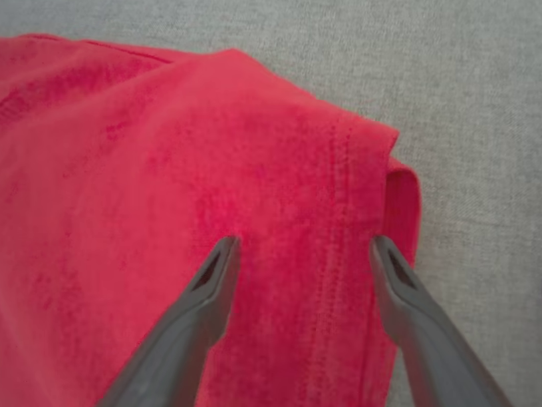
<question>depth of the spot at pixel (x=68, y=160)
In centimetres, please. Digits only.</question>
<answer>14.7</answer>
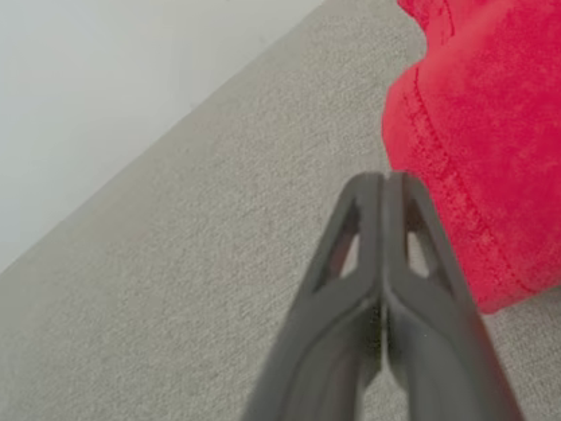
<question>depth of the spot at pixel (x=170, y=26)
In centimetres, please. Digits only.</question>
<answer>62.6</answer>
